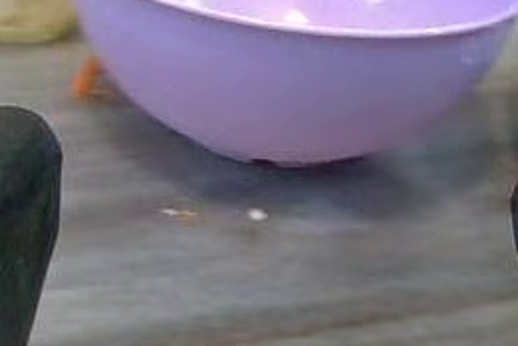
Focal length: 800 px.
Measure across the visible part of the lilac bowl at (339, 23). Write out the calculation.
Physical size ≈ 11.3 cm
Edges: (76, 5), (507, 36)
Size in pixels = √((507 − 76)² + (36 − 5)²) = 432 px
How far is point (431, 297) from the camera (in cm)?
19.8
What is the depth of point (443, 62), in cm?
19.3
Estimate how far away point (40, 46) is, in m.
0.293
